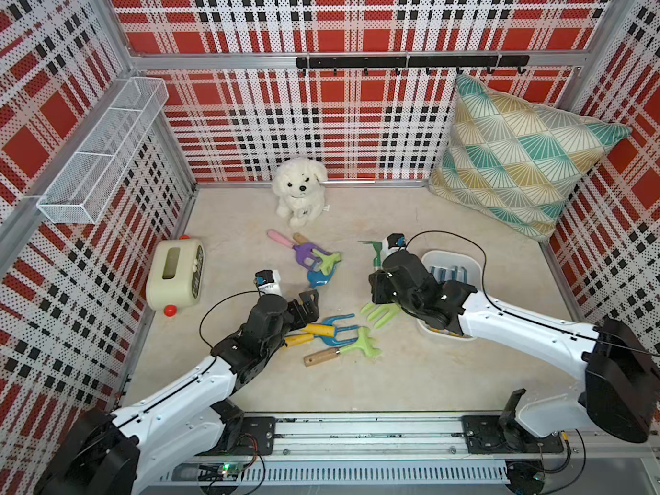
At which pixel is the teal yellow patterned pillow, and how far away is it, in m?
(510, 162), 0.937 m
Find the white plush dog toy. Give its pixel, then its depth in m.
(298, 183), 0.988 m
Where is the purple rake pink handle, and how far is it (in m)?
(306, 256), 1.038 m
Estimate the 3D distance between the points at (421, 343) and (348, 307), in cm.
20.4
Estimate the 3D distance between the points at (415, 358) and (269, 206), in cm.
64.8
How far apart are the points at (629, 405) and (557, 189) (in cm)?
62.5
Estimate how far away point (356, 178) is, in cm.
129.7
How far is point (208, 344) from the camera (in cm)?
62.0
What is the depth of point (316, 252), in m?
1.032
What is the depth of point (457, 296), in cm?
58.9
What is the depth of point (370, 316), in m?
0.921
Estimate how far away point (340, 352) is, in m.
0.849
